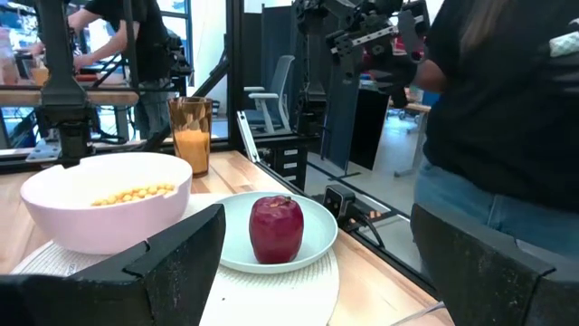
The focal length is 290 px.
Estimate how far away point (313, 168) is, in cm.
350.1
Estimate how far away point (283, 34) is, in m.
3.502
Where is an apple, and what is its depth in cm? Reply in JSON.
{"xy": [276, 218], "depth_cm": 32.5}
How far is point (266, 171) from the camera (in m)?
0.693
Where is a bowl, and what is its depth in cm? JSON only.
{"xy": [99, 230], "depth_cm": 31.1}
